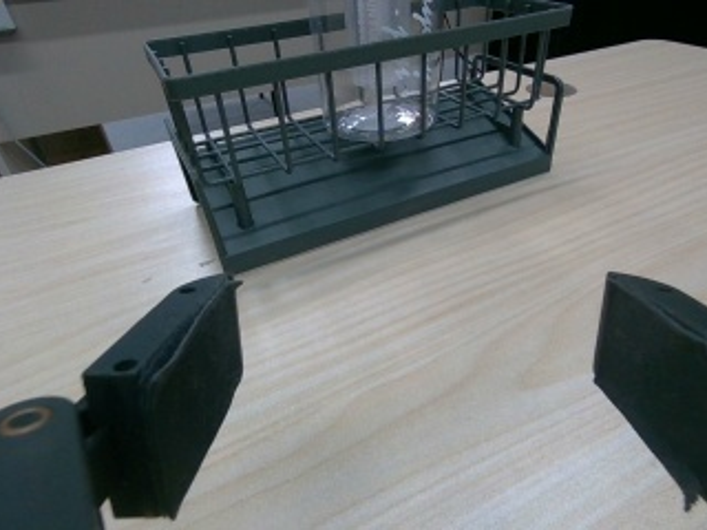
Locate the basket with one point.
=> (241, 208)
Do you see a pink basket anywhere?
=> Nope.
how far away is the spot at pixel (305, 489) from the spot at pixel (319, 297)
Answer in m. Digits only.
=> 0.102
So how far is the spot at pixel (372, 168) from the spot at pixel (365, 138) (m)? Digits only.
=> 0.032
